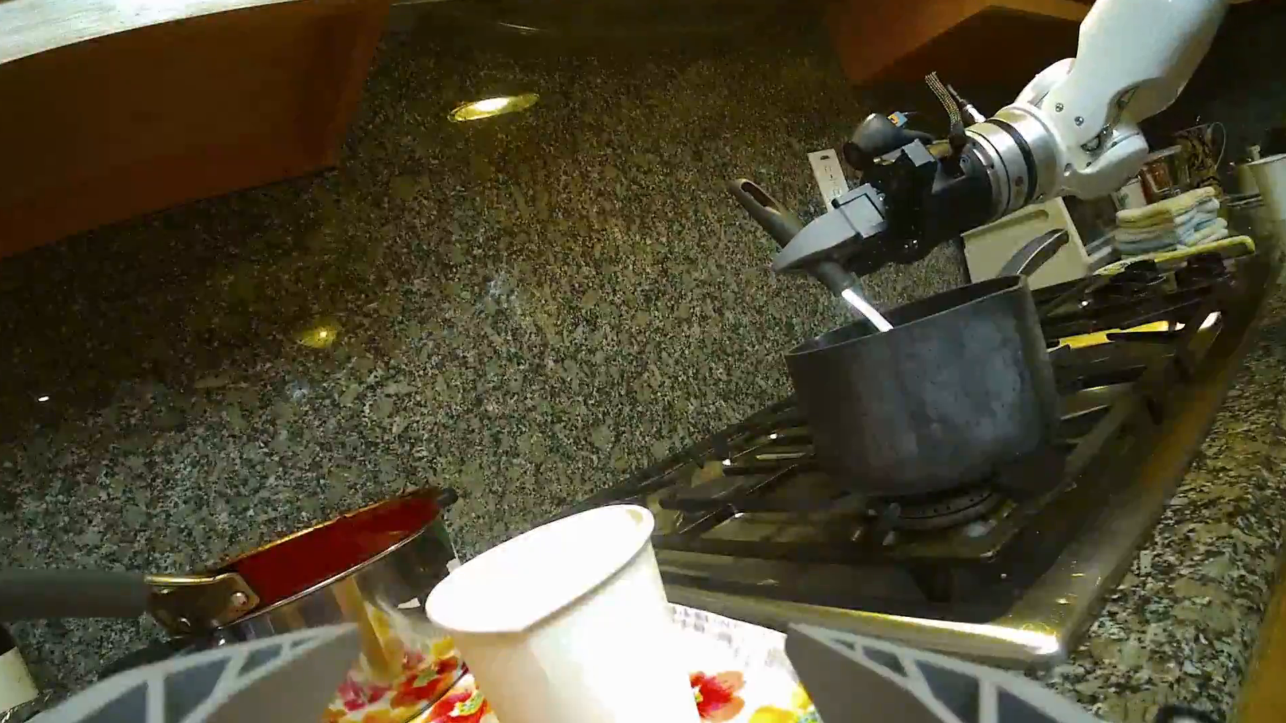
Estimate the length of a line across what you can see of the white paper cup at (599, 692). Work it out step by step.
Actual size ≈ 6.7 cm
Edges: (498, 720), (692, 668)
Apparent size = √((692 - 498)² + (720 - 668)²) = 201 px
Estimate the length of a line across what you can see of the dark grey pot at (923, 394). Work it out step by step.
Actual size ≈ 13.8 cm
Edges: (800, 410), (1053, 371)
Apparent size = √((1053 - 800)² + (410 - 371)²) = 256 px
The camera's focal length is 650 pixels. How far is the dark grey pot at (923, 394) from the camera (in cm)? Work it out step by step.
Distance = focal length × actual size / apparent size = 650 × 13.8 / 256 = 35.0 cm
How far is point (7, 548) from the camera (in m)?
0.51
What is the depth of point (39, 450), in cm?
52.7
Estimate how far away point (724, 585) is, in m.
0.39
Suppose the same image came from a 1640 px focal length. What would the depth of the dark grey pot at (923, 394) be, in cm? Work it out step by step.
Distance = focal length × actual size / apparent size = 1640 × 13.8 / 256 = 88.4 cm
